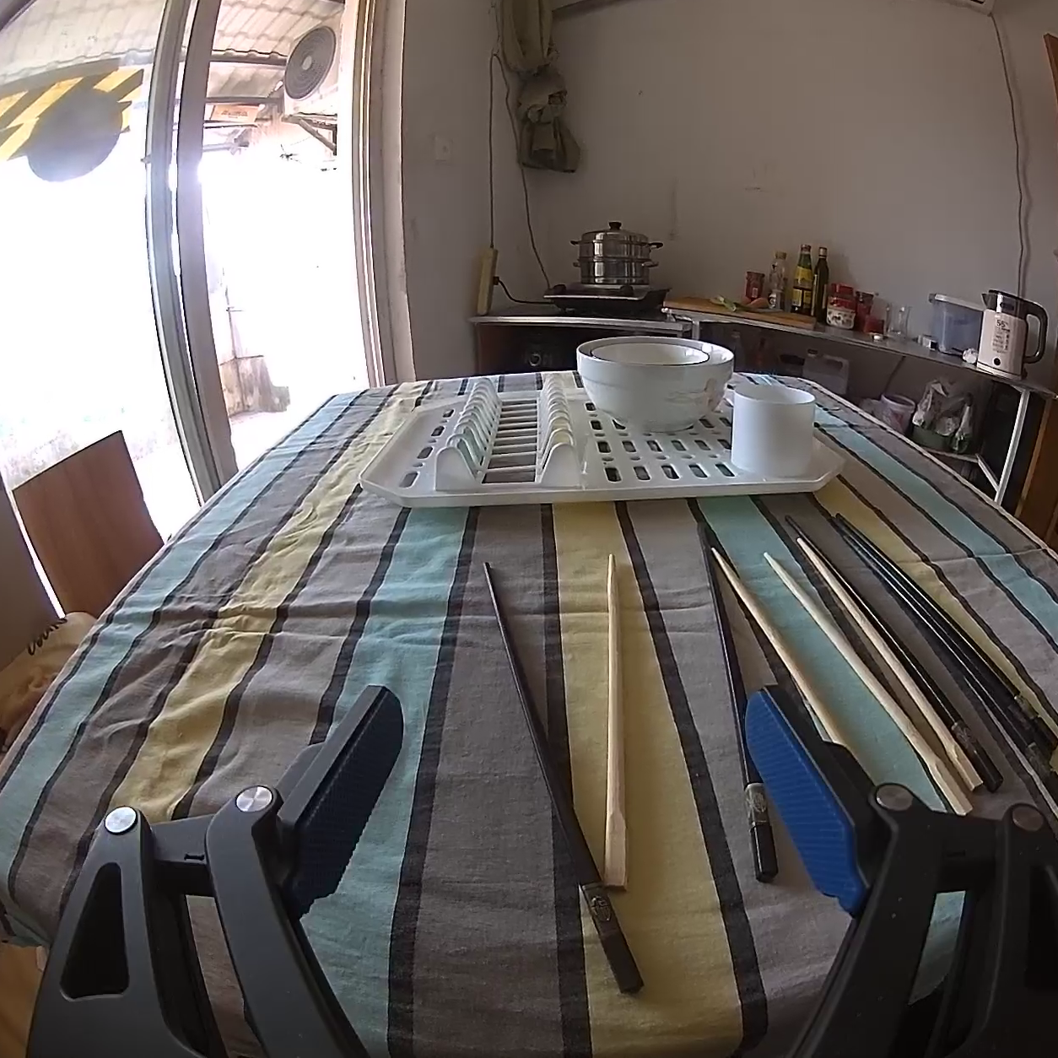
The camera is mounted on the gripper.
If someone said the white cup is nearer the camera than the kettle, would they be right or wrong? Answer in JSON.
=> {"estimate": "right"}
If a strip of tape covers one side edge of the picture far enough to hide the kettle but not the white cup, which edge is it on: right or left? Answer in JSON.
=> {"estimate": "right"}
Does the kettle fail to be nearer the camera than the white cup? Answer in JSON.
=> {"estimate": "yes"}
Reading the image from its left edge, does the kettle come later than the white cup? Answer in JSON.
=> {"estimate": "yes"}
